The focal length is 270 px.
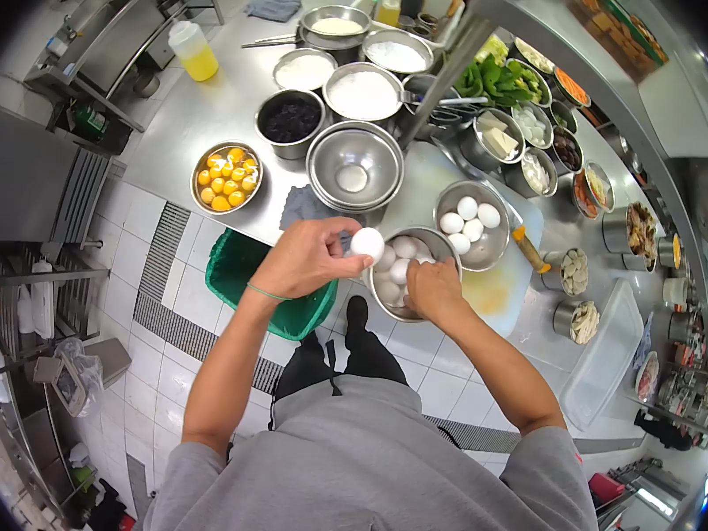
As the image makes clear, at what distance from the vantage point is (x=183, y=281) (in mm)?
1317

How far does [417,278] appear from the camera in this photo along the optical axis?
15.95 inches

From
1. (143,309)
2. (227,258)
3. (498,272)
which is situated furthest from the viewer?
(143,309)

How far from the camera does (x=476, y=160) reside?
1.869 feet

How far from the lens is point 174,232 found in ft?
4.492

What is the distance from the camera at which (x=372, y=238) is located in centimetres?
32.6

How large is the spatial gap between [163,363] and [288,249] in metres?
1.671

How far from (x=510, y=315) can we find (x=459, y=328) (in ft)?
1.074

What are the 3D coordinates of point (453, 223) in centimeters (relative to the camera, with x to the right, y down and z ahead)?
(19.8, -8.5, 51.5)

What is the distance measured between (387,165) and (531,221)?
0.385 m

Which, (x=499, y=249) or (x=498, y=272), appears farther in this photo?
(x=498, y=272)

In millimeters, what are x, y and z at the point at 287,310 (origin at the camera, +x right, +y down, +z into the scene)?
(-229, 153, 909)

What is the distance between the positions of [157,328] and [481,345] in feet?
5.653

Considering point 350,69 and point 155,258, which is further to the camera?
point 155,258

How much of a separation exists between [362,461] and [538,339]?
618 millimetres

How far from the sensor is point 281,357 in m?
1.478

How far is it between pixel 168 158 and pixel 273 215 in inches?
13.21

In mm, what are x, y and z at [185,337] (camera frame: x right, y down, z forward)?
(-1018, 425, 1376)

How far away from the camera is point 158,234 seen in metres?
1.332

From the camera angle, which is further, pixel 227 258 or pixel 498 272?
pixel 227 258

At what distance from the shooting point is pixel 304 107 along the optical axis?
0.486 meters

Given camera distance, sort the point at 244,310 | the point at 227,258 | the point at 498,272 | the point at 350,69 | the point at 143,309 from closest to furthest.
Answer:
1. the point at 244,310
2. the point at 350,69
3. the point at 498,272
4. the point at 227,258
5. the point at 143,309

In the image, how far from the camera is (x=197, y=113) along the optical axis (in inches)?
20.83
